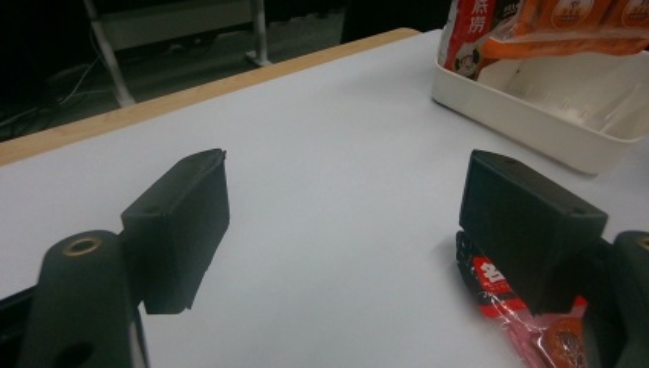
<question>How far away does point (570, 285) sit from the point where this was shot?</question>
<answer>about 3.0 in</answer>
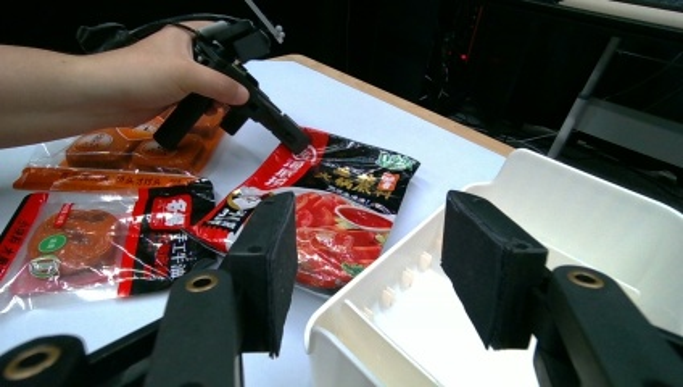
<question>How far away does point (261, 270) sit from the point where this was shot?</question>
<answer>about 2.8 in</answer>
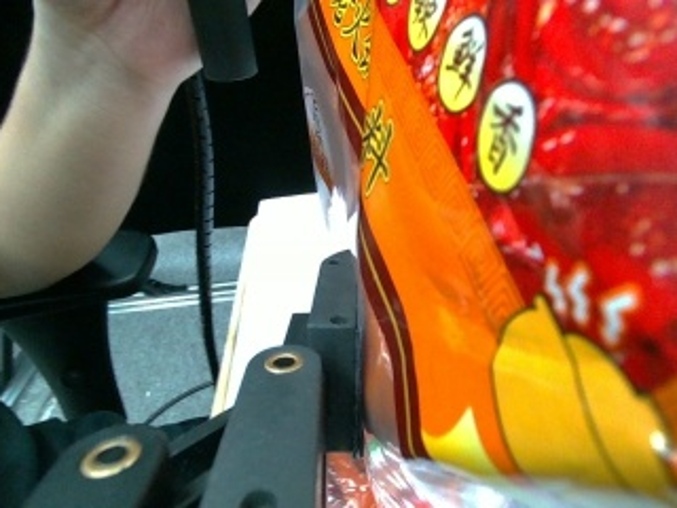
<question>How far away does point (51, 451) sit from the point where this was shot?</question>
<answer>about 13.7 in</answer>
